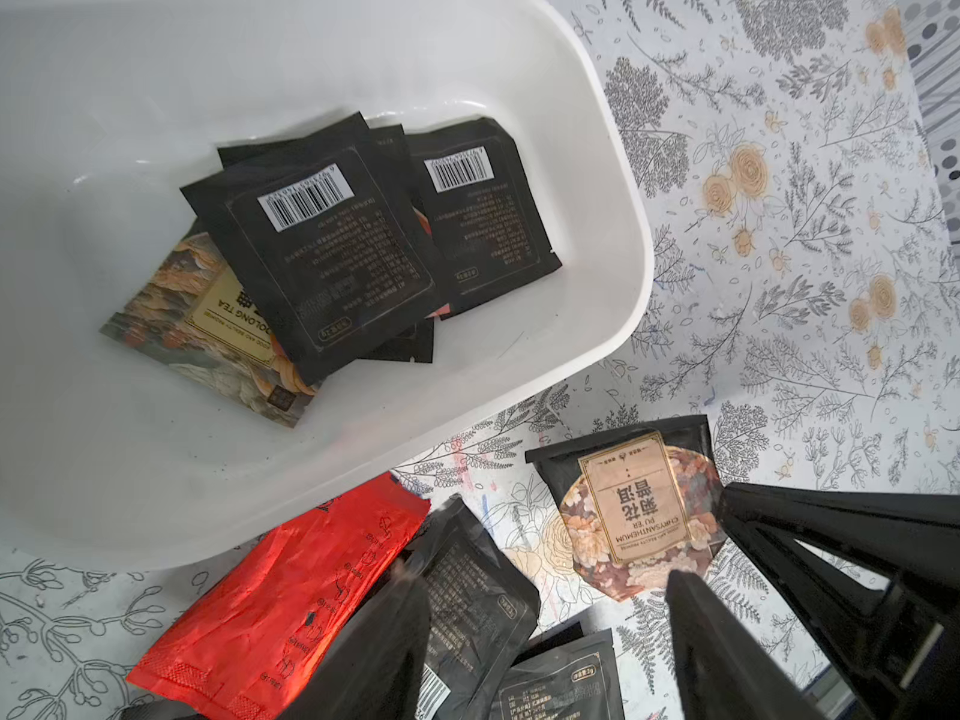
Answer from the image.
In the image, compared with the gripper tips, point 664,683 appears lower.
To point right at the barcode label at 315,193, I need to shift 9.8 cm left and 7.0 cm up.
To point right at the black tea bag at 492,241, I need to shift 2.6 cm left and 4.3 cm up.
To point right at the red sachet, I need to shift 11.5 cm left and 7.4 cm down.
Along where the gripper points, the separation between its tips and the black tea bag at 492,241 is 16.4 cm.
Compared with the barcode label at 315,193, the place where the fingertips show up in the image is lower.
